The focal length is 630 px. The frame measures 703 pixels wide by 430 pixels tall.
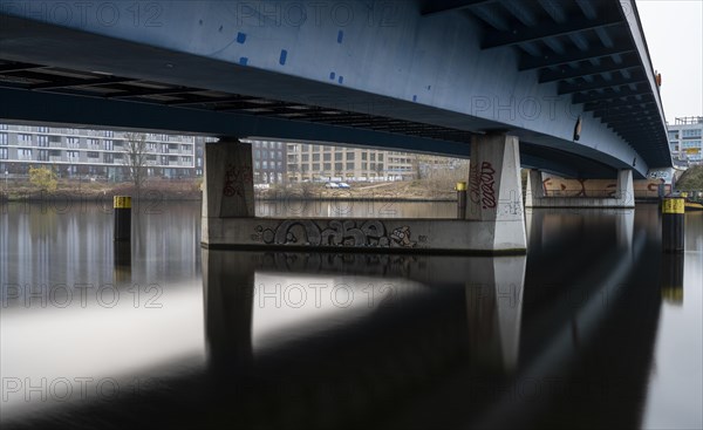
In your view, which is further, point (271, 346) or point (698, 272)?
point (698, 272)

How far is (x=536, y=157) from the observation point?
201ft

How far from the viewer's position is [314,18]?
12.7 meters

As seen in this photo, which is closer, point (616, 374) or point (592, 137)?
point (616, 374)

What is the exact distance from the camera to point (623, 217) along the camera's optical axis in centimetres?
6206

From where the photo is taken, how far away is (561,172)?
79.0 meters

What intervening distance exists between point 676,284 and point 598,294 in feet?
11.7

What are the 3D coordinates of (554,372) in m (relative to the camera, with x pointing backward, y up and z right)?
(-9.79, -2.43, 3.15)

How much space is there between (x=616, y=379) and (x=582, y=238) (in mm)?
29976

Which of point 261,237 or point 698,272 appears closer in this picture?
point 698,272

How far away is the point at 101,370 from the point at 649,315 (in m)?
11.7

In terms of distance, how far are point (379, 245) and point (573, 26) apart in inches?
512

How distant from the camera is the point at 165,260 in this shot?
25266mm

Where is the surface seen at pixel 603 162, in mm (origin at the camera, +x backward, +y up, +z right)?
(-56750, 4737, 22684)

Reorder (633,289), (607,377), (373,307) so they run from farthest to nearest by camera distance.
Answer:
(633,289), (373,307), (607,377)

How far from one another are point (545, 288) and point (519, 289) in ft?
3.15

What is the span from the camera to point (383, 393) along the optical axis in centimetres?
870

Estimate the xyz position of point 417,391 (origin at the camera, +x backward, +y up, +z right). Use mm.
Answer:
(-8781, -2459, 920)

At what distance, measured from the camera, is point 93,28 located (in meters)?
8.71

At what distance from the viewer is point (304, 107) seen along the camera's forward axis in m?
23.2

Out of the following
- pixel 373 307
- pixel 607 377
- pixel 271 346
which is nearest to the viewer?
pixel 607 377

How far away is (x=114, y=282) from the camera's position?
754 inches

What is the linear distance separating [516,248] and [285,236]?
9977mm
